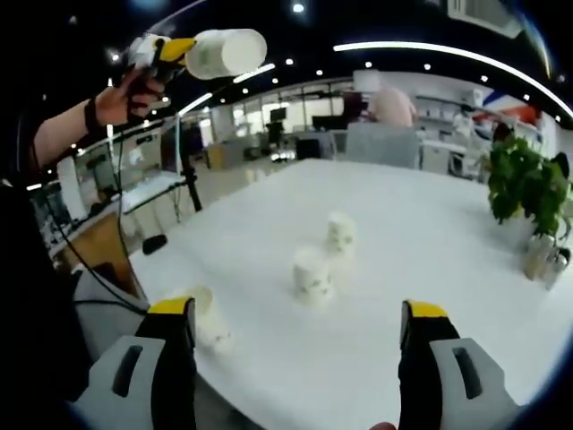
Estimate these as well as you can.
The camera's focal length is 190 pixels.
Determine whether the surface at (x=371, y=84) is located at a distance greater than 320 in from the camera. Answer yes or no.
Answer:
no
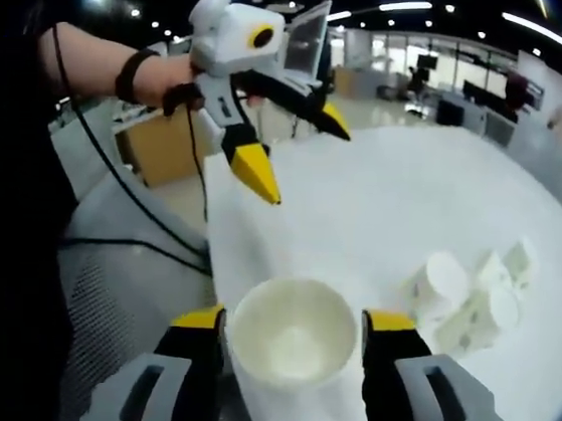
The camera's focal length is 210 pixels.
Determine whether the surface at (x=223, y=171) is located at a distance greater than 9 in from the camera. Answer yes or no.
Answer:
yes
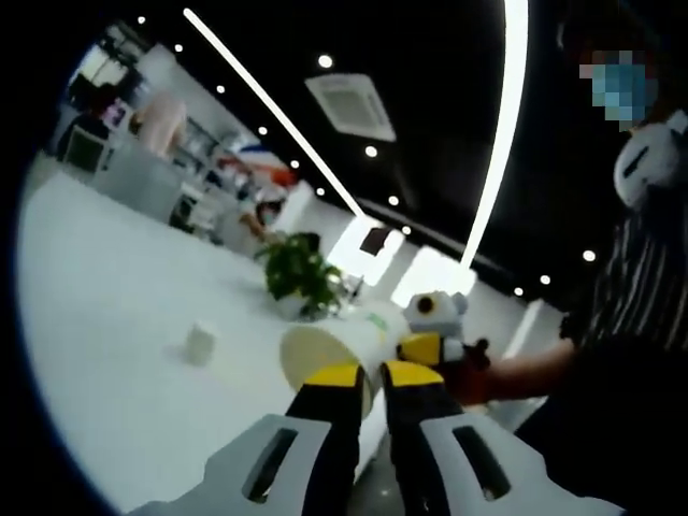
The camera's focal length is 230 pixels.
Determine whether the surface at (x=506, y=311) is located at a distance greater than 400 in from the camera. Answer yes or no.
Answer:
no
